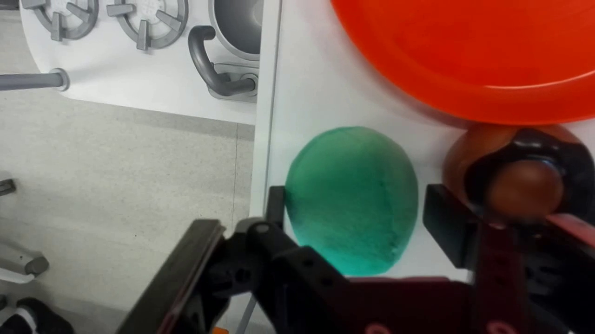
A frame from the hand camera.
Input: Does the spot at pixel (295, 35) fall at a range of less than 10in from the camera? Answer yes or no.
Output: Yes
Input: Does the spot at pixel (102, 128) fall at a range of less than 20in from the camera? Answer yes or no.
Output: No
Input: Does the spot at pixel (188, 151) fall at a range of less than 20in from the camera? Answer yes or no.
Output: No
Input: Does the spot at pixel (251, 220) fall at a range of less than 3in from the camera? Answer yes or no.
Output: No
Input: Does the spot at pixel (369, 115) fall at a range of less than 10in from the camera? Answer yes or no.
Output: Yes
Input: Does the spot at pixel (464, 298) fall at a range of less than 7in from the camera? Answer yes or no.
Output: Yes
